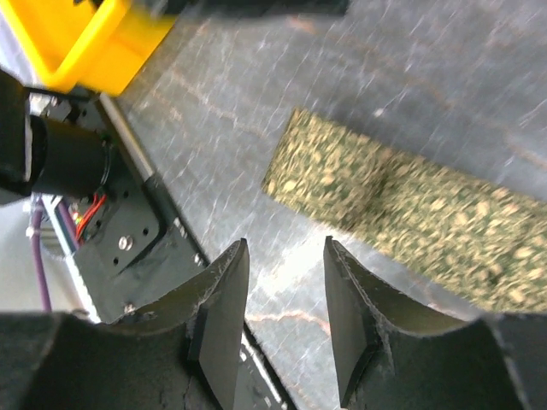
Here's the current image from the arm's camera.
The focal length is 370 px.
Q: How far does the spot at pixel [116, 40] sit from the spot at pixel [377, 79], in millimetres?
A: Approximately 205 mm.
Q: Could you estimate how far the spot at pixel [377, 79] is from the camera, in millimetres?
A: Approximately 236 mm.
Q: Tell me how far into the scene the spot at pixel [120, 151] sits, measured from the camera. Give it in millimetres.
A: Approximately 325 mm.
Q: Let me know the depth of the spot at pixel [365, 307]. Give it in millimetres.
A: Approximately 80 mm.
